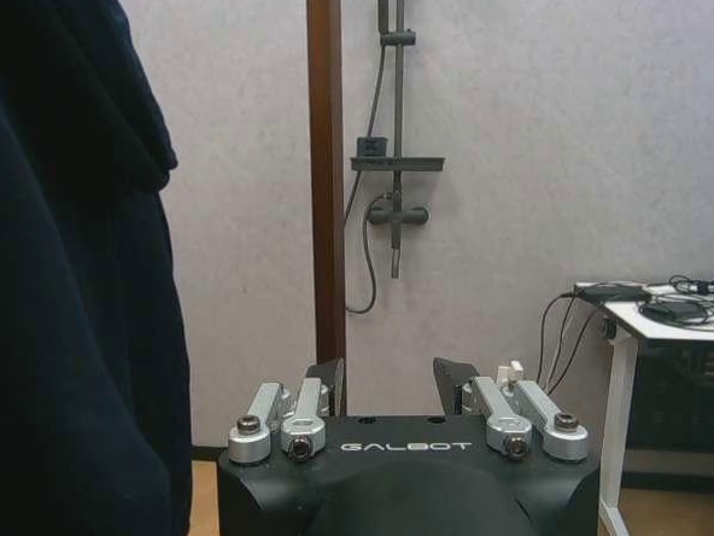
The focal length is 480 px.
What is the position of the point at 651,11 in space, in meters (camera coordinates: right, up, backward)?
(0.857, 0.746, -1.348)

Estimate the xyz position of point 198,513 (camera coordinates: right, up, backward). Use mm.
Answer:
(-507, -787, -1525)

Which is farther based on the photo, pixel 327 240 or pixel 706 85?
pixel 706 85

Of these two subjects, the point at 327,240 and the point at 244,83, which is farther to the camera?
the point at 244,83

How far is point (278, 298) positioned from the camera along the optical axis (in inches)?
65.52

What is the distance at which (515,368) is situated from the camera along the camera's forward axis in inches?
62.33

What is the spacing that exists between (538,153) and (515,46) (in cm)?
32.9

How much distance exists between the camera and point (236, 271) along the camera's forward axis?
1.662m

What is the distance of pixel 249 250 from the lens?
1642mm

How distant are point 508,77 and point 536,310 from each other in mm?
748

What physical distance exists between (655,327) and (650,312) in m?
0.091

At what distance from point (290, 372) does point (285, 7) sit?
1.210 m

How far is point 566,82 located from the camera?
141.4 centimetres

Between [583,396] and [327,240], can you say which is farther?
[583,396]

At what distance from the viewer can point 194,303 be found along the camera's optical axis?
1.702m

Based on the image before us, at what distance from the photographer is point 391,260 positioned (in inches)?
62.19

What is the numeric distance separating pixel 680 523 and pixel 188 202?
6.292 ft

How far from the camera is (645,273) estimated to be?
4.923ft

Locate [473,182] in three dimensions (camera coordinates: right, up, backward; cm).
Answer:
(37.3, 27.2, -150.8)

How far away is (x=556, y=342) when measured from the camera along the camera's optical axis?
5.171 feet

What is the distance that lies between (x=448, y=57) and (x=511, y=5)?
233 mm
